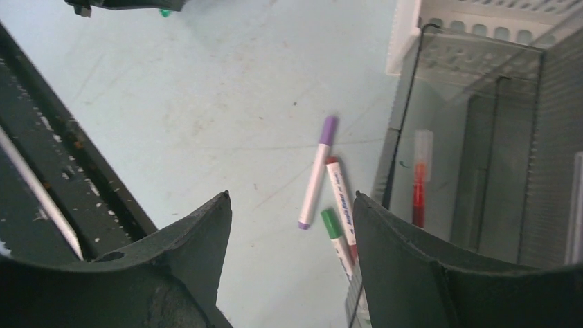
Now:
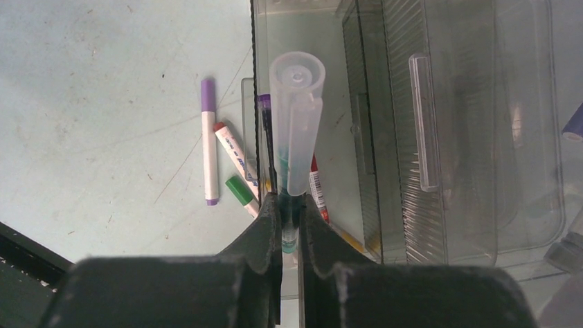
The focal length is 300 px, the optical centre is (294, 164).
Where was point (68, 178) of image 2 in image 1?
[189, 167]
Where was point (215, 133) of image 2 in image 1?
[326, 166]
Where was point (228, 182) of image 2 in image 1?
[323, 212]
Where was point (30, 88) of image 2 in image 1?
[187, 86]
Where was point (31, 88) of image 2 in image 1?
[188, 87]
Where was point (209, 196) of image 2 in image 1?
[303, 220]
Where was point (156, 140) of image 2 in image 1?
[271, 156]
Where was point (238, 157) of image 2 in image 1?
[341, 193]
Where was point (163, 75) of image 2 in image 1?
[294, 103]
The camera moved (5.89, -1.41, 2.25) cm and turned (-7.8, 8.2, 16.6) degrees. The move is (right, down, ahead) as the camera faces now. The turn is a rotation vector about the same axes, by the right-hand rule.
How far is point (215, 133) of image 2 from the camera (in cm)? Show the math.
Same point in image 1: (326, 166)
Lens distortion: small
Without the rotation = (326, 166) rotated by (7.8, -8.2, -16.6) degrees = (277, 122)
Parallax in x = 277 - 215 = 62 px
Pixels from centre = 277 - 294 = -17 px
Depth = (focal length * move right - pixels from centre * move ahead) / parallax = (300 * 5.89 - (-17) * 2.25) / 62 = (1767 - (-38.25)) / 62 = 1805.25 / 62 = 29.1 cm
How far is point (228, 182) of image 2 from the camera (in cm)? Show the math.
Same point in image 1: (323, 212)
Lens distortion: small
Without the rotation = (323, 212) rotated by (7.8, -8.2, -16.6) degrees = (287, 167)
Parallax in x = 287 - 228 = 59 px
Pixels from centre = 287 - 294 = -7 px
Depth = (focal length * move right - pixels from centre * move ahead) / parallax = (300 * 5.89 - (-7) * 2.25) / 59 = (1767 - (-15.75)) / 59 = 1782.75 / 59 = 30.2 cm
